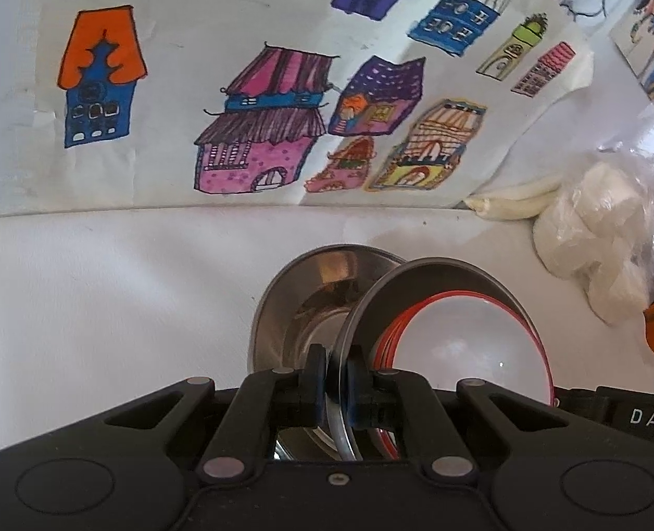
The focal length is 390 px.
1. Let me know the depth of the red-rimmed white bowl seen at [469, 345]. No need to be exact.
~7 inches
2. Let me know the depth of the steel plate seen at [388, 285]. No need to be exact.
~6 inches
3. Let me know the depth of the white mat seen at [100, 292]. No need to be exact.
~7 inches
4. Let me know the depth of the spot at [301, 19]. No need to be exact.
~6 inches
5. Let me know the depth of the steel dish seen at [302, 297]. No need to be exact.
~8 inches
